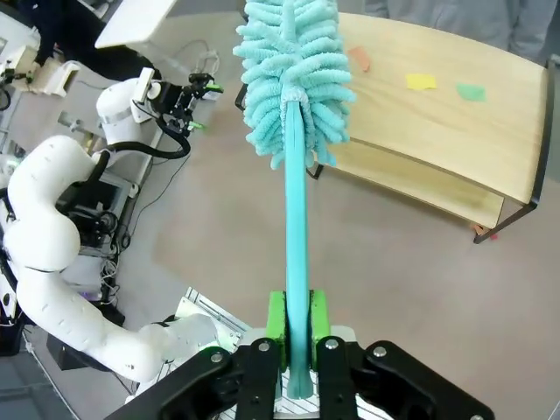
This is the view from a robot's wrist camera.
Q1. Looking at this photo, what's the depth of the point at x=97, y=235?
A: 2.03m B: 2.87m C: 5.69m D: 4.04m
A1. A: 2.03m

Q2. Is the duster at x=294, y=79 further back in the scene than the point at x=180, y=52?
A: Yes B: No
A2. B: No

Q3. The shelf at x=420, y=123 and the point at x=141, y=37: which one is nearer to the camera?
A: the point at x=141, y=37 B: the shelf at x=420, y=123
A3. B: the shelf at x=420, y=123

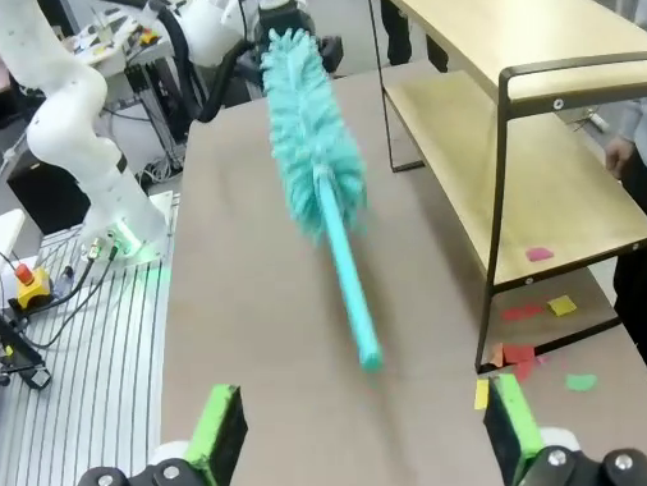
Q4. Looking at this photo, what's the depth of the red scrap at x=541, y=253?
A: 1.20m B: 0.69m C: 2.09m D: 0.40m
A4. D: 0.40m

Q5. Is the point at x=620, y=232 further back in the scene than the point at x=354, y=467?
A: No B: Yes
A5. A: No

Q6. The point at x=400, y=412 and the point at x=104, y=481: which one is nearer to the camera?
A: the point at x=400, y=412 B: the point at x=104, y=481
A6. B: the point at x=104, y=481

